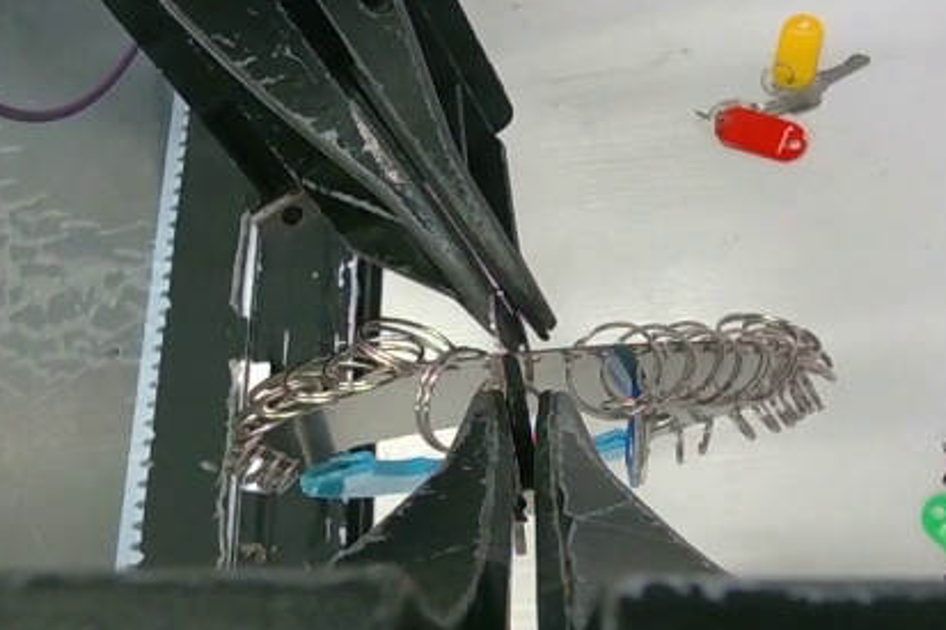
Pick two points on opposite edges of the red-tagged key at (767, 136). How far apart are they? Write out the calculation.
Real size: about 5.0 cm
Endpoints: (714, 118), (806, 149)
Size in pixels = sqrt((806 - 714)^2 + (149 - 118)^2) = 97 px
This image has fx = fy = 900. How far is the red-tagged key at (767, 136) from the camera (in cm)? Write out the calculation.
Distance from the camera = focal length * real size / size in pixels = 900 * 5.0 / 97 = 46.4 cm
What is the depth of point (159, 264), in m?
0.519
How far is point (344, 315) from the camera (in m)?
0.486
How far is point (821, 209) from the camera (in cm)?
45.4
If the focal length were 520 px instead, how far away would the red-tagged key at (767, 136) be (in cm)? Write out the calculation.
Distance from the camera = focal length * real size / size in pixels = 520 * 5.0 / 97 = 26.8 cm
